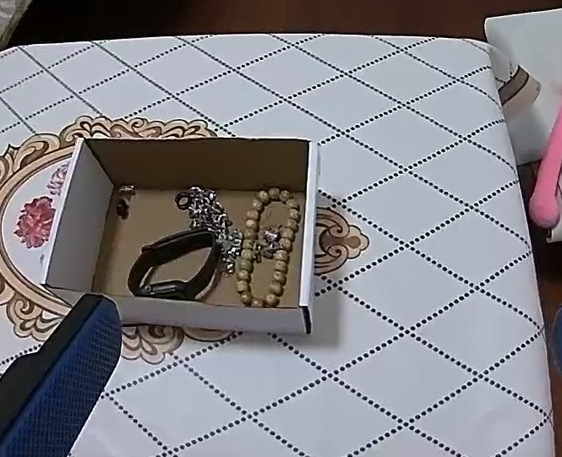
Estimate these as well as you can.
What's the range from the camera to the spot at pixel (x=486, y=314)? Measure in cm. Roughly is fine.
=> 37 centimetres.
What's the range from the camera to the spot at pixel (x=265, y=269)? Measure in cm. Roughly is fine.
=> 40 centimetres.
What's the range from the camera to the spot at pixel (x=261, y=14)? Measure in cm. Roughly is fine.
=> 114 centimetres.
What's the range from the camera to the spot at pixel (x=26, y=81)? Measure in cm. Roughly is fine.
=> 51 centimetres.
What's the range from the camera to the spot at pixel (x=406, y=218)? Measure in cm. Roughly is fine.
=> 41 centimetres.
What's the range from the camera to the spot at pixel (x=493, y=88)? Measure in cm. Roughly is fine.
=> 46 centimetres.
